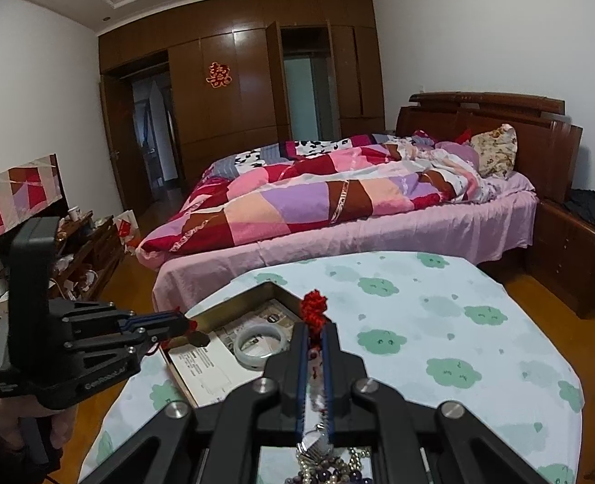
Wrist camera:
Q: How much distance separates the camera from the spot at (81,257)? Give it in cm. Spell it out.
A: one hundred fifty-six centimetres
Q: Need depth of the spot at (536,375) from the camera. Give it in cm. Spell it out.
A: twenty-two centimetres
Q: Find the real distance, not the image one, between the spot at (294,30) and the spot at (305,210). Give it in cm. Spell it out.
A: three hundred six centimetres
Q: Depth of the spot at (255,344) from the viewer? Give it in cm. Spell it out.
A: thirty-seven centimetres
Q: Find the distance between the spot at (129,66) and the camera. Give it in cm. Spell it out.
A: two hundred sixty-two centimetres
